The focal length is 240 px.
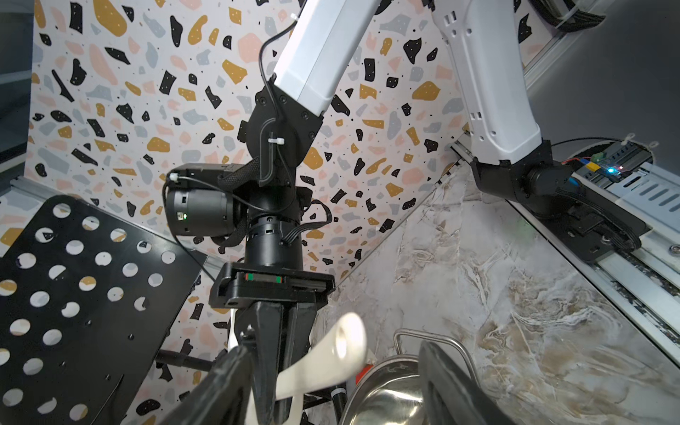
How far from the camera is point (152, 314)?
1.402 ft

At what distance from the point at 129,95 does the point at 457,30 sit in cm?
68.8

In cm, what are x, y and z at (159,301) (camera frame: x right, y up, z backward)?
(-32.1, -13.7, -43.4)

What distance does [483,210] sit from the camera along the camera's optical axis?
0.48m

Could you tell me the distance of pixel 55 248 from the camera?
0.40 m

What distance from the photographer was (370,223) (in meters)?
0.77

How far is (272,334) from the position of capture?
168mm

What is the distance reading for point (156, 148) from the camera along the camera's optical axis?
62.3cm

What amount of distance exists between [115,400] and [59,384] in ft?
0.27

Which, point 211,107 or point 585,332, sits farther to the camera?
point 211,107

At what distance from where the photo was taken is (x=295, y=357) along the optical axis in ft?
0.57

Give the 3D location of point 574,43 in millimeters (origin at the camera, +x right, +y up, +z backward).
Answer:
(485, 338, -483)

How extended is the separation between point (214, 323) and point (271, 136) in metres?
0.71

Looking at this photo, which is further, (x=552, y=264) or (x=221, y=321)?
(x=221, y=321)

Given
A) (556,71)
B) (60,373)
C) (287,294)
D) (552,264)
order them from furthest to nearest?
(556,71) → (60,373) → (552,264) → (287,294)

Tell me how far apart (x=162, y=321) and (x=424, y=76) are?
723mm

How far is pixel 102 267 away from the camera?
41.8cm
